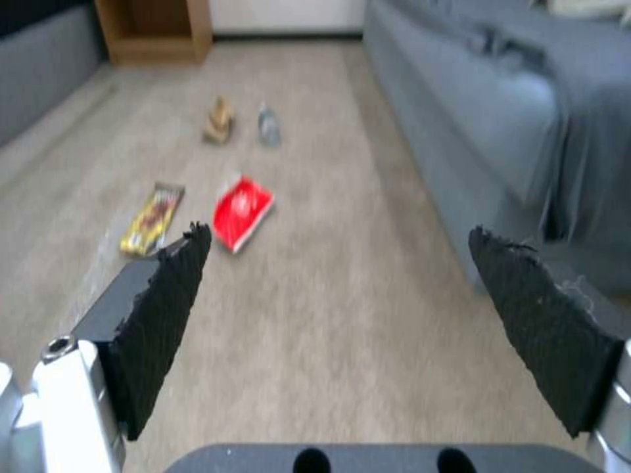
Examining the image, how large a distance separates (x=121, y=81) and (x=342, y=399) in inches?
54.24

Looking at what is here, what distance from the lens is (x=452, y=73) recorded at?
1.956 ft

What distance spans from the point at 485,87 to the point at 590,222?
20.1cm

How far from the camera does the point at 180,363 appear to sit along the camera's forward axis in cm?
49.1

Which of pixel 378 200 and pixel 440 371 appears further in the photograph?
pixel 378 200

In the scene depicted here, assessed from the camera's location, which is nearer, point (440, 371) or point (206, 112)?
point (440, 371)

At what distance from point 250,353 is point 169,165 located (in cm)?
55.9

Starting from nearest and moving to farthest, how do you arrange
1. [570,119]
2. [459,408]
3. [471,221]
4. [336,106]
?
[570,119], [459,408], [471,221], [336,106]

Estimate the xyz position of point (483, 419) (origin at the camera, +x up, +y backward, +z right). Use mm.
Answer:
(-187, -436, 229)

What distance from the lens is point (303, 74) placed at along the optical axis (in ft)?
4.524

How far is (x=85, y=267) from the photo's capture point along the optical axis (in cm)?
62.2

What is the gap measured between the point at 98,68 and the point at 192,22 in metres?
0.442

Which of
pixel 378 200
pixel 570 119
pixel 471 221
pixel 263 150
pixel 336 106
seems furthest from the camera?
pixel 336 106

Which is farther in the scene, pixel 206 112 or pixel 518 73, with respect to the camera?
pixel 206 112

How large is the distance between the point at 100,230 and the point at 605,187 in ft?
2.906

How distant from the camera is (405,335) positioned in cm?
52.5

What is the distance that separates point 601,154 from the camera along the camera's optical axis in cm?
37.8

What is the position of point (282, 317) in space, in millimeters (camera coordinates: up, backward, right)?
(-102, -548, -58)

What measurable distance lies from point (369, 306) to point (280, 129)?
61.8 centimetres

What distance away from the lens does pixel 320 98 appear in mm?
1191

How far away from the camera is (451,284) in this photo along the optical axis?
0.598m

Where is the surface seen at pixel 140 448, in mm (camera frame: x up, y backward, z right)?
(-205, -412, -229)

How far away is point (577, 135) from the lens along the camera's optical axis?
37.6 centimetres
